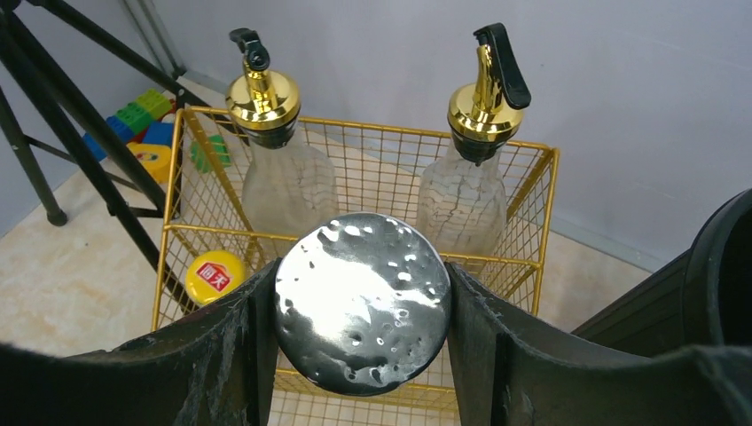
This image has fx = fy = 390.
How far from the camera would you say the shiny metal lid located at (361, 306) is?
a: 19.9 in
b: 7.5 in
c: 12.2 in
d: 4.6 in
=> d
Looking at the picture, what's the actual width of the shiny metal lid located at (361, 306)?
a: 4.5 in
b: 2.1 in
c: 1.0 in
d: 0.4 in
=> b
